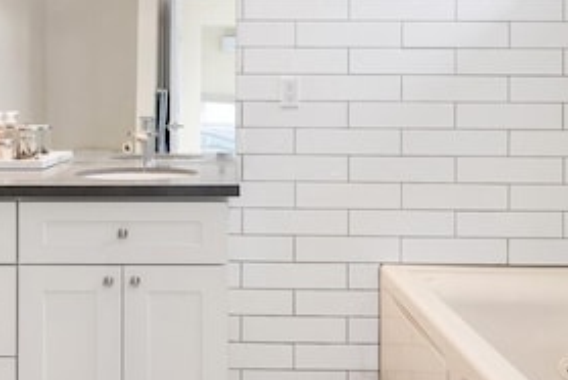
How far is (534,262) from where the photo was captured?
285 centimetres

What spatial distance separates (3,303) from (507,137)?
1.82 metres

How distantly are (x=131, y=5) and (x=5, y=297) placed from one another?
1.14 meters

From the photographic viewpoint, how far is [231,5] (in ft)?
8.61

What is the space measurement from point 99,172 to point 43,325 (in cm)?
55

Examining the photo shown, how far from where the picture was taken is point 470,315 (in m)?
2.58

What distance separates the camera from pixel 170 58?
2.65 m

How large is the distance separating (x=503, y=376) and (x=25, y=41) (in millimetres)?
1925

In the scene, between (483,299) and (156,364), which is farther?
(483,299)

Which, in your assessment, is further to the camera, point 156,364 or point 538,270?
point 538,270

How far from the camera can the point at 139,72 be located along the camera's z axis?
2.65 m

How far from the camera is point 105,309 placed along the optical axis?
2.07m

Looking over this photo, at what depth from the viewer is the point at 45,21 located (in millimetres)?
2595

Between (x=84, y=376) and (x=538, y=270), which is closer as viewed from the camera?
(x=84, y=376)

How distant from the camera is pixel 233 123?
2.69 meters

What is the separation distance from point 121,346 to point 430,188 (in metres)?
1.27

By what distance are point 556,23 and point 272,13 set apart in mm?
1023

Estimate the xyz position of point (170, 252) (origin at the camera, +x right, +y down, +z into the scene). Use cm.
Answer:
(-32, 17, 207)

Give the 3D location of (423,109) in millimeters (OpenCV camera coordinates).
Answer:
(502, -299, 2727)

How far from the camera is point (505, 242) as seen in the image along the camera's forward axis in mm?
2829

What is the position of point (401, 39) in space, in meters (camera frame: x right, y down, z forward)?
(0.42, -0.55, 2.68)
